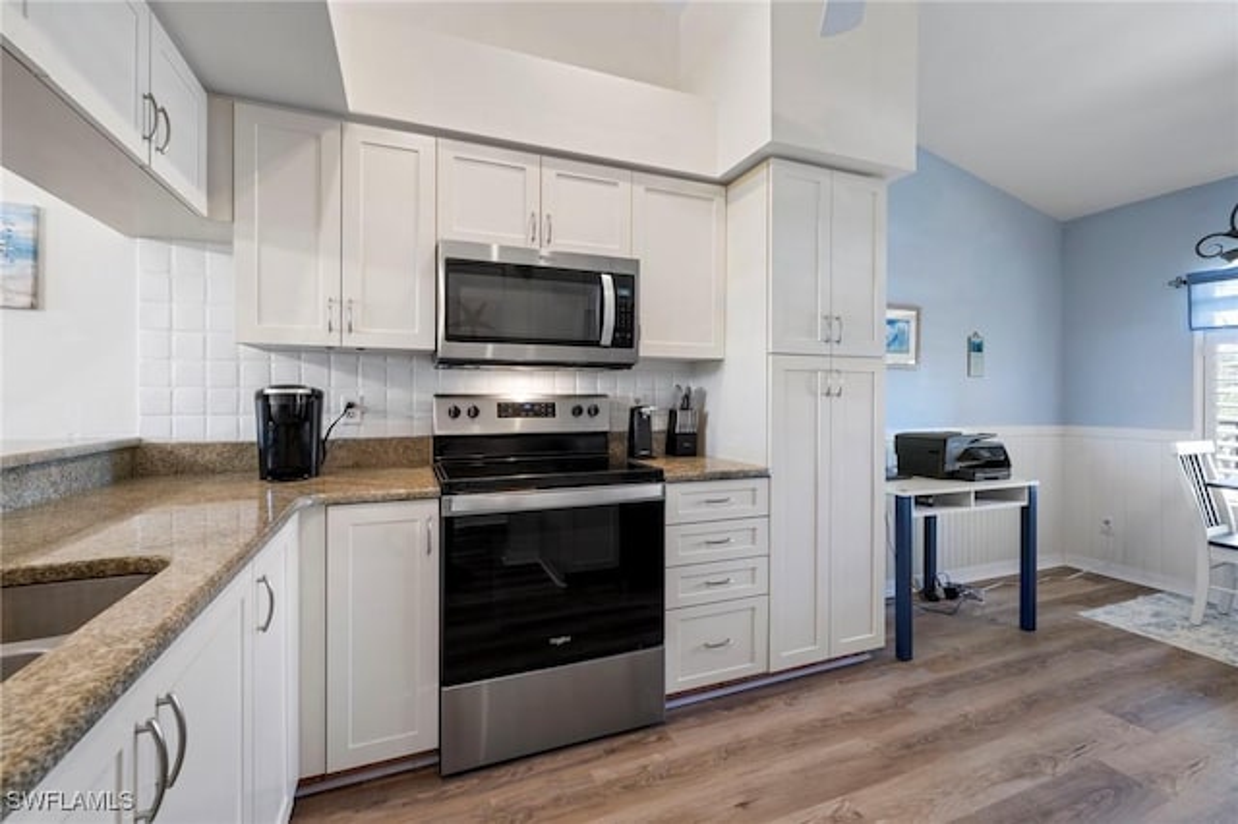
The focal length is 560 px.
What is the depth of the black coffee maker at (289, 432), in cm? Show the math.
Edge pixels: (287, 384), (287, 481)
True span ~ 33.2 cm
Span in the image = 481 - 384 = 97 px
Depth = focal length * true span / span in the image = 560 * 33.2 / 97 = 191.7 cm
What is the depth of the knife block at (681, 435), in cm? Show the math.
Edge pixels: (681, 409), (681, 457)
True span ~ 23.4 cm
Span in the image = 457 - 409 = 48 px
Depth = focal length * true span / span in the image = 560 * 23.4 / 48 = 273.0 cm
